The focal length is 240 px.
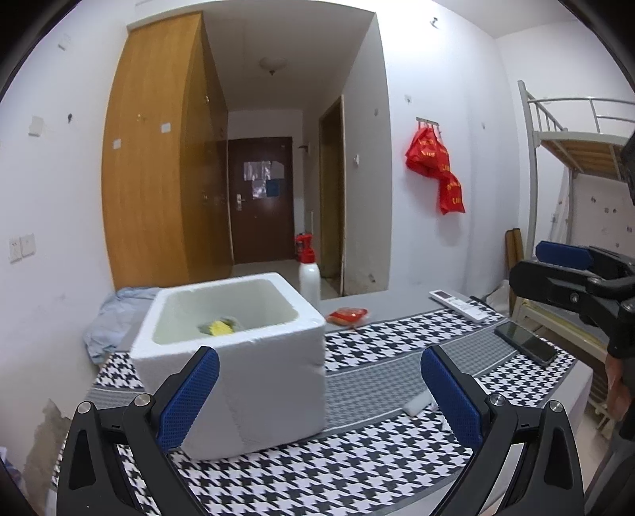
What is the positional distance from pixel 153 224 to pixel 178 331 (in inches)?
50.20

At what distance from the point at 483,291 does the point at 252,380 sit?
7.622ft

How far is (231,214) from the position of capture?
3604mm

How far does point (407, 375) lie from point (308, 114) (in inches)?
146.34

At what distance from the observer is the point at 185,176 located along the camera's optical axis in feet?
4.15

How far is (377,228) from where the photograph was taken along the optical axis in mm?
1651

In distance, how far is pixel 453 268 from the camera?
170.3cm

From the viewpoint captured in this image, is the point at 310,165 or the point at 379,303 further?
the point at 310,165

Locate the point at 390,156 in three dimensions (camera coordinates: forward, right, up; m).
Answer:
(1.351, 0.440, 0.750)

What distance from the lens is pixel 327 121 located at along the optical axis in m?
2.45

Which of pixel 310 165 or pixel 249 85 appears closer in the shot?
pixel 249 85

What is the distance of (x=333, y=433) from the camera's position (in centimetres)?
25.9

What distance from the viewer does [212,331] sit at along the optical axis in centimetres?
25.3

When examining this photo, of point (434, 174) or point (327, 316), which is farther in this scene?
point (434, 174)

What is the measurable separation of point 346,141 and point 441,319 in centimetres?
192.2

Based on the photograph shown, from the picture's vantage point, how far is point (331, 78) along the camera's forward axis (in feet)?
6.58

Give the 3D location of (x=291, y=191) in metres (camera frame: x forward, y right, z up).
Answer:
(3.752, -0.447, 1.370)

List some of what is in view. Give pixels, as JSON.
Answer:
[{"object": "dark phone", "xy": [525, 347]}]
